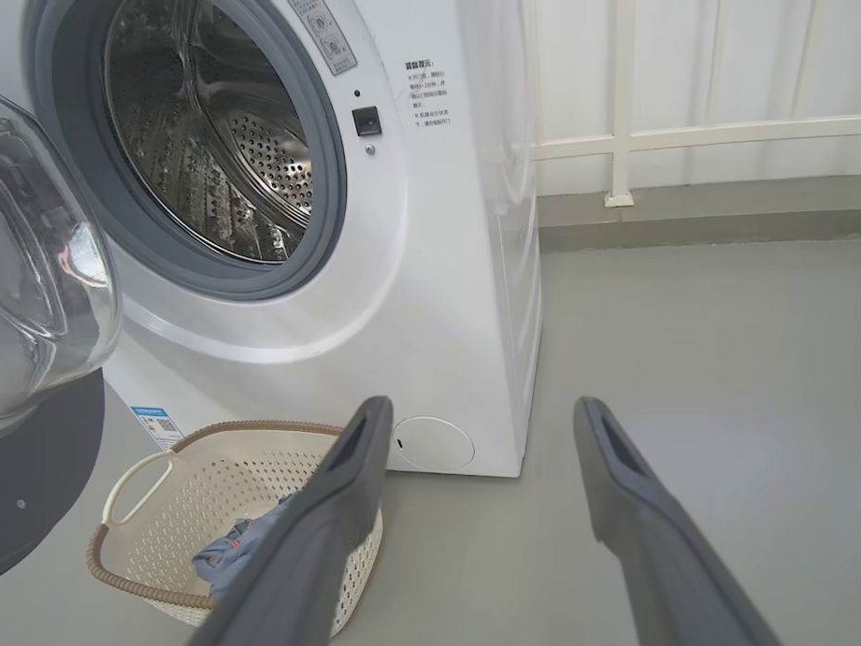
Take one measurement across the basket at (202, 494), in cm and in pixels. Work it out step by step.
Physical span ≈ 22.2 cm
Opposite edges: (129, 593), (256, 422)
Span in pixels = √((256 − 129)² + (593 − 422)²) = 213 px
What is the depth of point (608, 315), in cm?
89.9
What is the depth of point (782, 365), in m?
0.710
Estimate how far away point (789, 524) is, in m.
0.500
